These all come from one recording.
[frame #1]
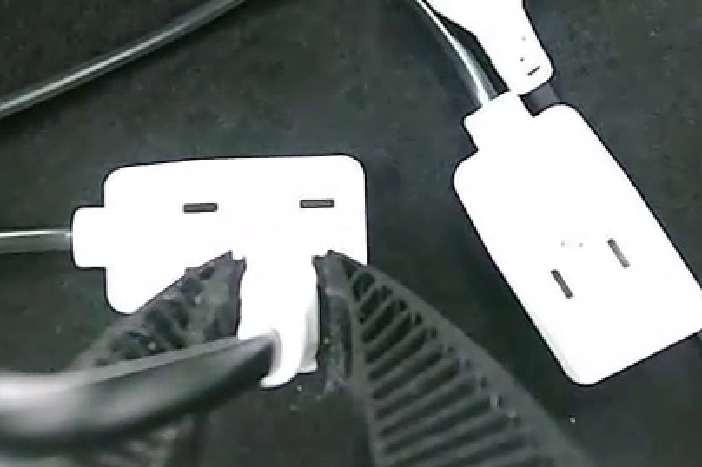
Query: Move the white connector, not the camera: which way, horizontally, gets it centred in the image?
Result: left
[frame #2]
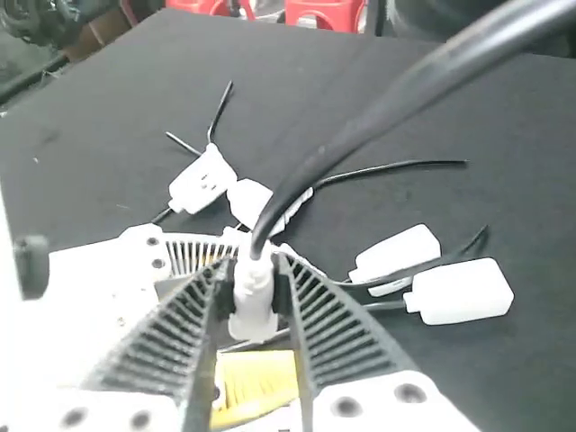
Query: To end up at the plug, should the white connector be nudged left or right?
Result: right
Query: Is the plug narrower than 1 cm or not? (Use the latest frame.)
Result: nope
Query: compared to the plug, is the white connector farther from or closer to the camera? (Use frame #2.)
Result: closer
